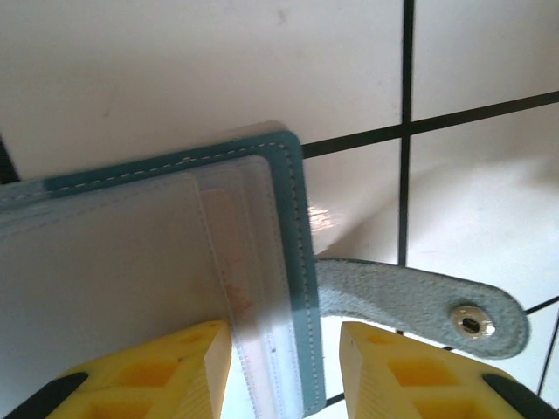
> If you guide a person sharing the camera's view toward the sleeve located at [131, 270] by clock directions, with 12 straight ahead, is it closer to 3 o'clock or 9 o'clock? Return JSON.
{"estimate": "9 o'clock"}
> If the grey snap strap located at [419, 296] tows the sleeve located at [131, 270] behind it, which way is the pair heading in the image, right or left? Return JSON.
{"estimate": "right"}
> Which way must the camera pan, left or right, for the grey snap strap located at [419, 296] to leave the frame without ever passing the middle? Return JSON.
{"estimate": "left"}
